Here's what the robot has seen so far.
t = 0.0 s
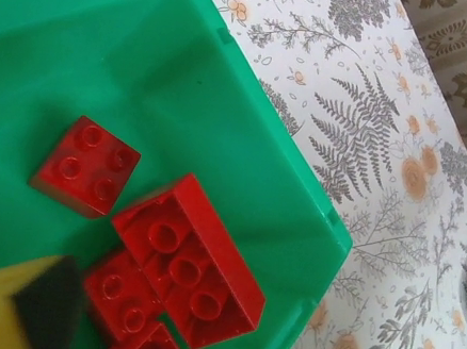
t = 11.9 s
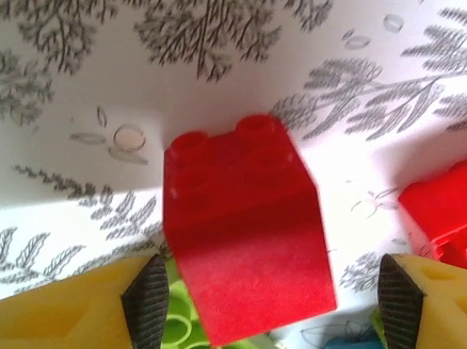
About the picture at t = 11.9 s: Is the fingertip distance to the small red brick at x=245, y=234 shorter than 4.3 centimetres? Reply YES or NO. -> YES
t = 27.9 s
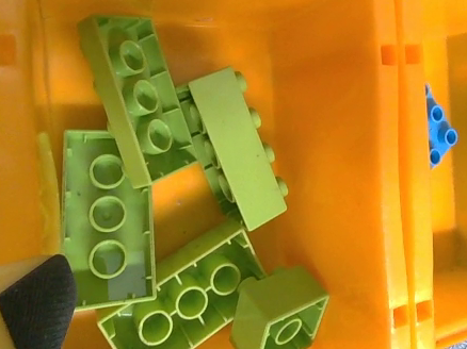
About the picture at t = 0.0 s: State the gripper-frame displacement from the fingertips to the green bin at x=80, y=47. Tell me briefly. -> 7 centimetres to the left, 3 centimetres up and 9 centimetres forward in the gripper frame.
